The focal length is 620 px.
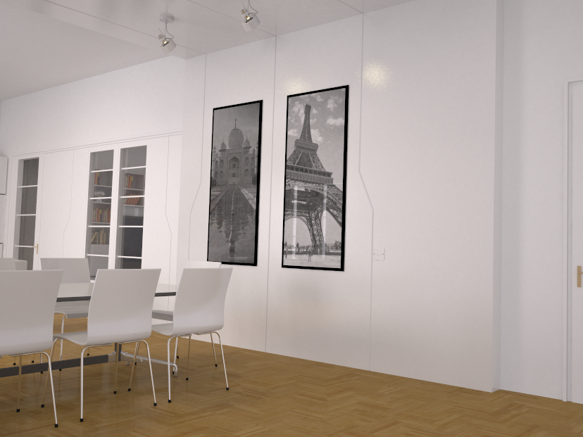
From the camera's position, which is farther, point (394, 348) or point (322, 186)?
point (322, 186)

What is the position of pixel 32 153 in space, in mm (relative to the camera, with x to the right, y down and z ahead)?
(-4190, -1064, 10284)

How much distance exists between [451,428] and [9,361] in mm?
3968

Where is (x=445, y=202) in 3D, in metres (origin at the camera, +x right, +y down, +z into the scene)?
(1.30, -0.14, 5.21)

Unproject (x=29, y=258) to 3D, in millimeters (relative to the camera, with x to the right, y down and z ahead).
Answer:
(-4527, 691, 10999)

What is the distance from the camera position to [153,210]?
8134 mm

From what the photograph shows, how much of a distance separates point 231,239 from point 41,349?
3299 mm

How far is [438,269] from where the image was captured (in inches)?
206

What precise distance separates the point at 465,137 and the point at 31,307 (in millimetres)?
3488

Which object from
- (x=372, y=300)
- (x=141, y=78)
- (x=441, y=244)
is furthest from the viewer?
(x=141, y=78)

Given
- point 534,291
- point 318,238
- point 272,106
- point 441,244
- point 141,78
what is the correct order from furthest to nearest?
point 141,78, point 272,106, point 318,238, point 441,244, point 534,291

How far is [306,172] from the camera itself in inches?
245

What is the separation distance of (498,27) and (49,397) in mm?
4441

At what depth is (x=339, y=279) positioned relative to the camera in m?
5.90

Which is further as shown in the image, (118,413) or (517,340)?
(517,340)

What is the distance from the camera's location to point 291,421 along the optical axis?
395cm

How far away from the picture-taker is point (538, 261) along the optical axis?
4.83m

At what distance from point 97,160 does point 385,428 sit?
6641mm

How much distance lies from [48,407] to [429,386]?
111 inches

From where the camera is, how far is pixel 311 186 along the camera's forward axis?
6.16 meters

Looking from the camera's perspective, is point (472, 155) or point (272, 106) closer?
point (472, 155)

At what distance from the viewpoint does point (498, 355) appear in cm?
497

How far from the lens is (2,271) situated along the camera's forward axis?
3.44m
